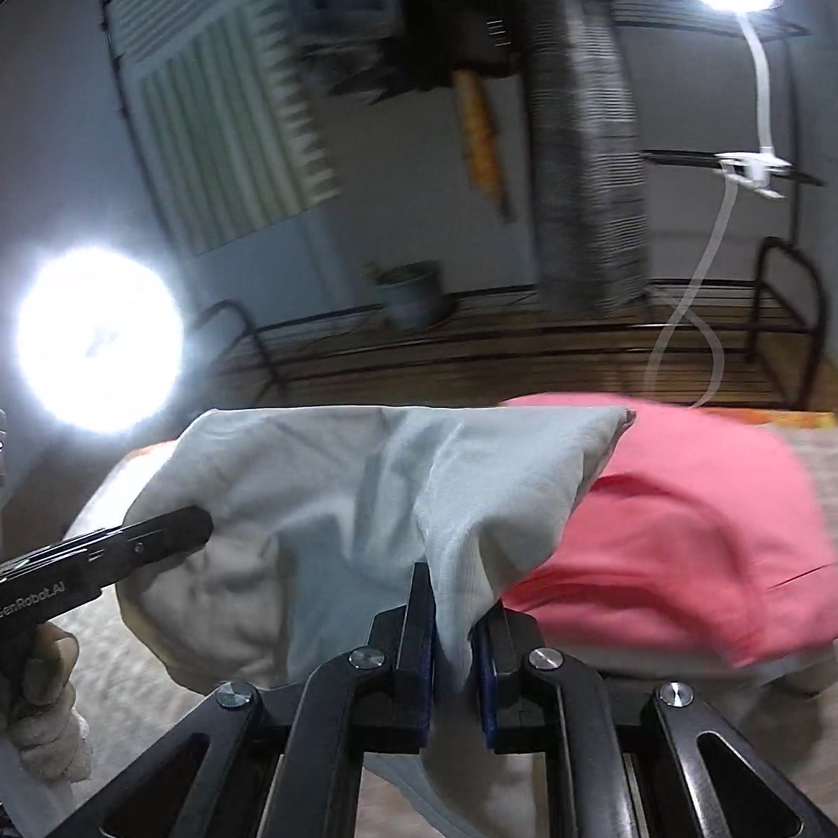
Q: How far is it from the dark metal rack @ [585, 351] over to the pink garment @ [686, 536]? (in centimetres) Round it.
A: around 96 centimetres
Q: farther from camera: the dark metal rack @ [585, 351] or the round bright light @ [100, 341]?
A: the dark metal rack
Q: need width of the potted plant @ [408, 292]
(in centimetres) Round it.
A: around 13 centimetres
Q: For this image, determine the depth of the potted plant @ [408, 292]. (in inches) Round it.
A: around 32 inches
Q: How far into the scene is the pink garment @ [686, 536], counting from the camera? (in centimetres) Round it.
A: around 22 centimetres
